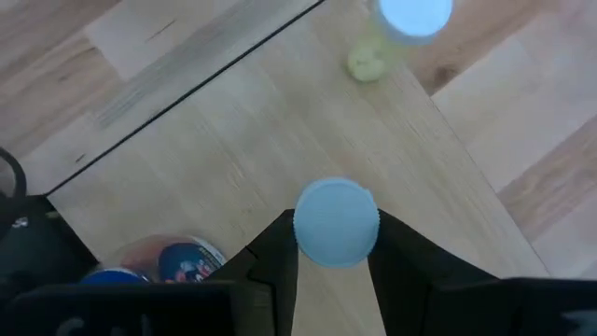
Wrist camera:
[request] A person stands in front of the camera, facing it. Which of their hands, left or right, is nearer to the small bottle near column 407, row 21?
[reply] left
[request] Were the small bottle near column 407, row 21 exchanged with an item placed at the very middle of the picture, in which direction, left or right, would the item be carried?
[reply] right
